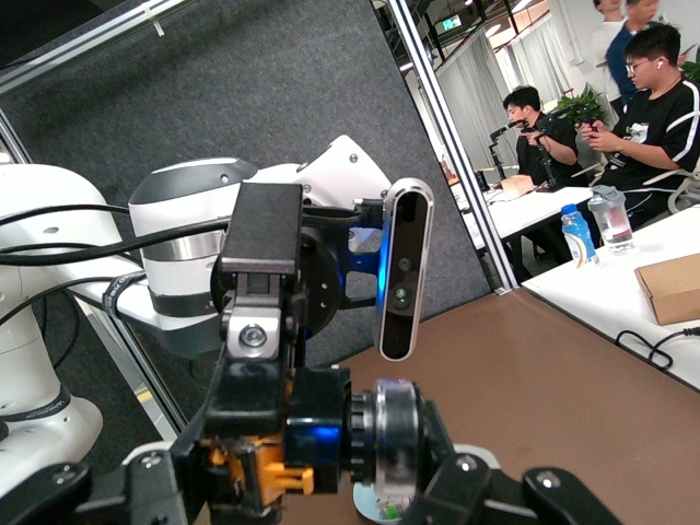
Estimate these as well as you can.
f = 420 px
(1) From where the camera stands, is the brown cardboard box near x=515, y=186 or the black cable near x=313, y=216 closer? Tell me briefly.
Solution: The black cable is in front.
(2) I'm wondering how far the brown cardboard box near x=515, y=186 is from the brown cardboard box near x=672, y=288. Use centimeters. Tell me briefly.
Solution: Straight line: 187.8 centimetres.
